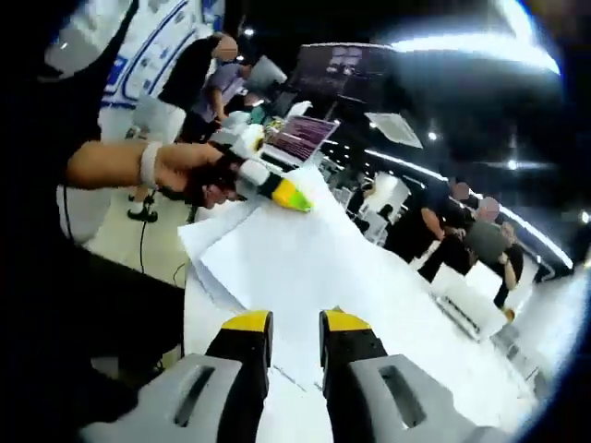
Between pixel [375, 351] and pixel [142, 200], the greater distance from the camera belongs to pixel [142, 200].
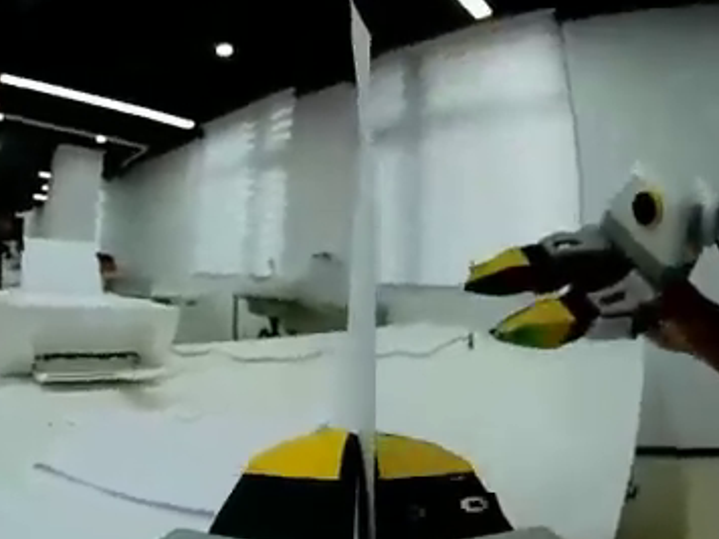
Between pixel [627, 168] and pixel [489, 178], the greater distance from the camera belongs to pixel [489, 178].
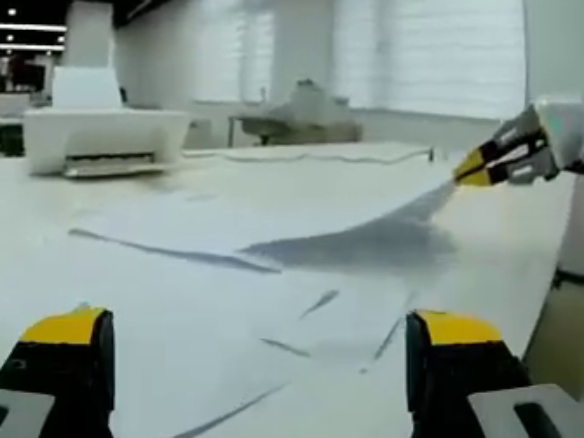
Between the boxy white printer @ [103, 138] and pixel [293, 68], the greater distance from the camera belongs to pixel [293, 68].
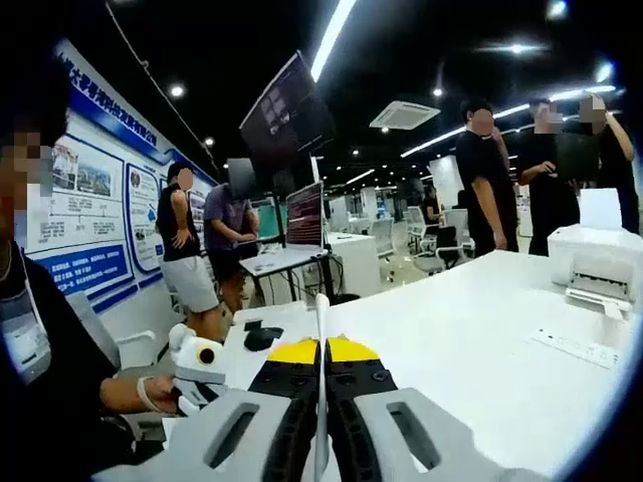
Between the table @ [462, 321] and pixel [275, 135], the greater distance from the camera belongs to pixel [275, 135].
